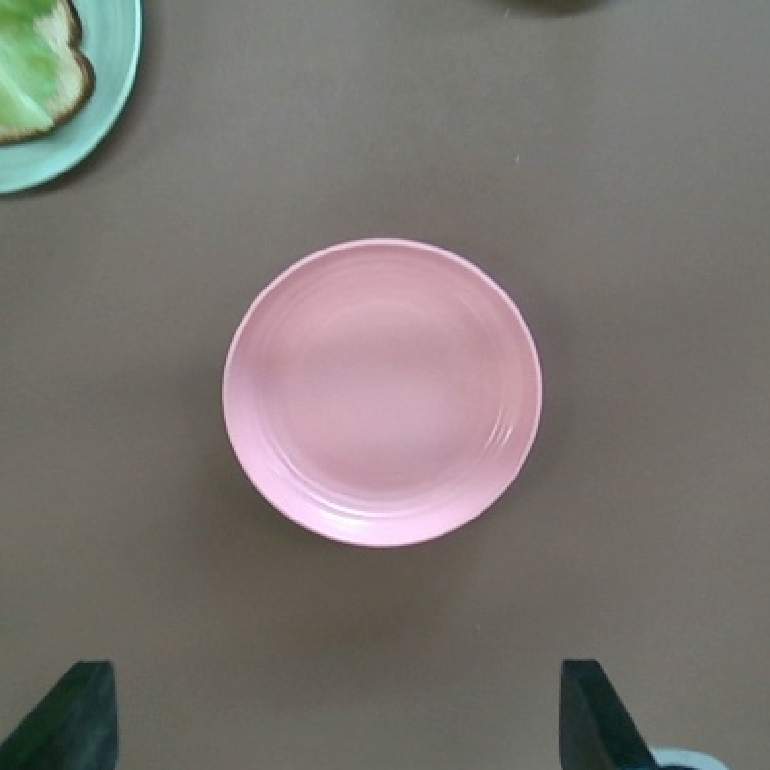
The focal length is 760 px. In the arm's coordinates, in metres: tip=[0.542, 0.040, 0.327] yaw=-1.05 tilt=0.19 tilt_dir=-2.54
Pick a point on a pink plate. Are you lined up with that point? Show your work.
Pink plate: pixel (385, 385)
Where the gripper would land: (362, 346)
Gap right in the image ≈ 0.014 m
Gap up in the image ≈ -0.025 m
Image right, in the arm's axes = (cos(yaw), sin(yaw)) = (cos(-1.05), sin(-1.05)) = (0.498, -0.867)
Image up, in the arm's axes = (-sin(yaw), cos(yaw)) = (0.867, 0.498)
Move = gap right × image right + gap up × image up = 0.014 × (0.498, -0.867) + (-0.025) × (0.867, 0.498) = (-0.015, -0.025) m
New position = tip + move = (0.542, 0.040) + (-0.015, -0.025) = (0.527, 0.015) m
Length of the move = √((-0.015)² + (-0.025)²) = 0.029 m
Lined up (within 0.02 m)? 0.029 ≥ 0.02, so no
